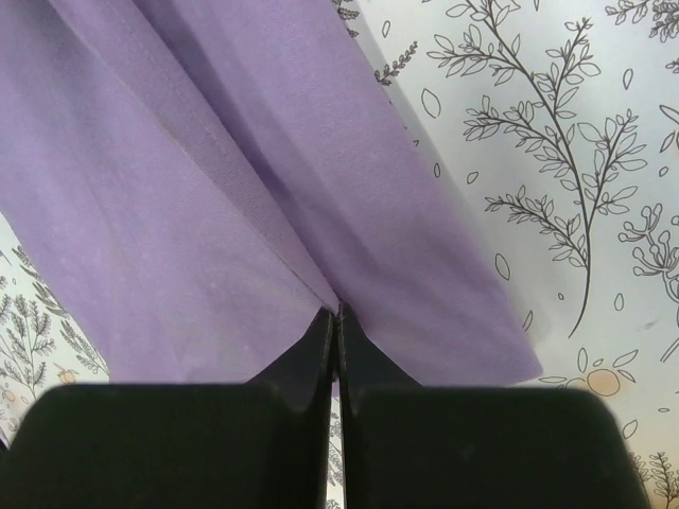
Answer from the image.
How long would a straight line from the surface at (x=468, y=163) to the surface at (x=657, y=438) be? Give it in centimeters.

roughly 13 centimeters

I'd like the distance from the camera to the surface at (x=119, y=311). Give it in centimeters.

roughly 22 centimeters

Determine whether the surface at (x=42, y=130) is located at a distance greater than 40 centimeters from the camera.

nope

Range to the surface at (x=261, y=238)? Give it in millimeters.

roughly 166 millimeters

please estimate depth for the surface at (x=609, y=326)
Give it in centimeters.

roughly 16 centimeters

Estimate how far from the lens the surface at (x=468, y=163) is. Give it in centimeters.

roughly 15 centimeters

